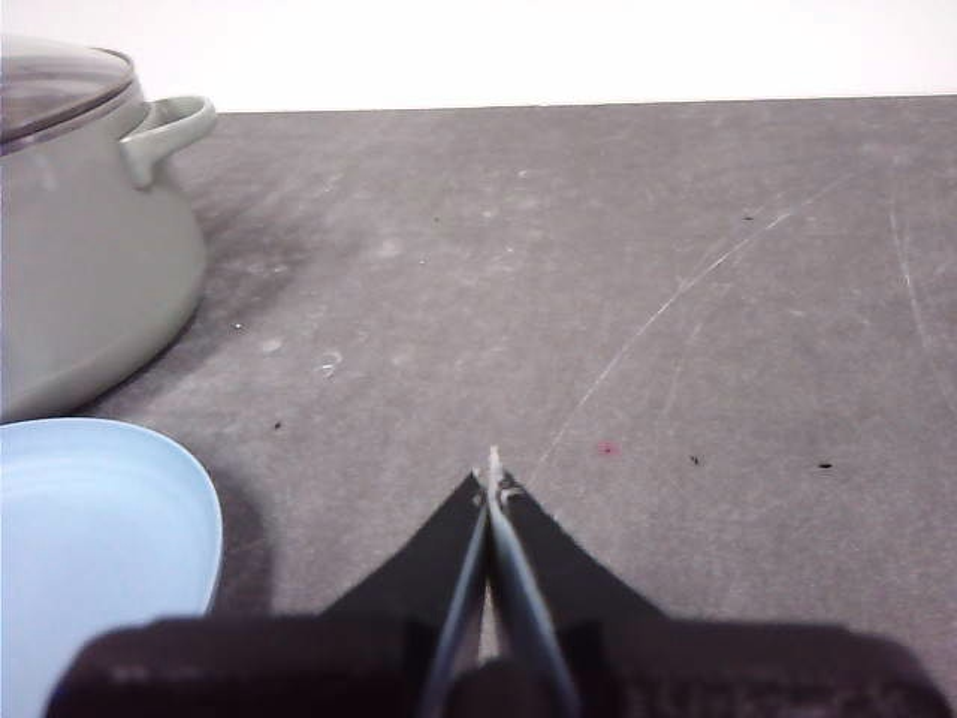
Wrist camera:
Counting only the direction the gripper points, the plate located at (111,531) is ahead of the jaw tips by 113 mm.
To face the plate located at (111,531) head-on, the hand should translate 152 mm left and 91 mm down.
